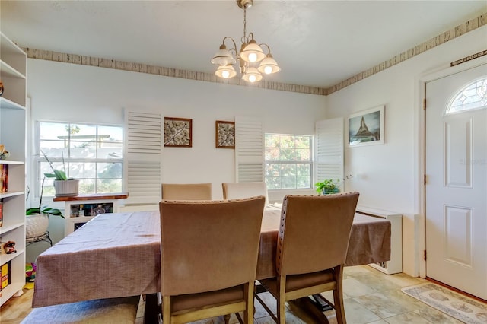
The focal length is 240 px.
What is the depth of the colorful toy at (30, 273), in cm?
240.8
